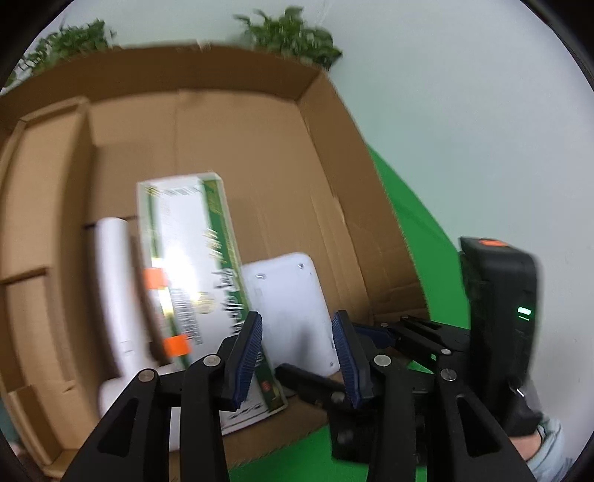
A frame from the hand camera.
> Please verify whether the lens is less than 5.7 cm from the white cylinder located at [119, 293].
No.
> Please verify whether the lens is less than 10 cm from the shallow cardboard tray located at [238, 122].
No.
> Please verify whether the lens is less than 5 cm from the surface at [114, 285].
No.
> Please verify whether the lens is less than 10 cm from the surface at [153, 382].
Yes.
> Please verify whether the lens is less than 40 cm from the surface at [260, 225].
Yes.
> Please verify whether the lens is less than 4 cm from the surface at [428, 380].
No.
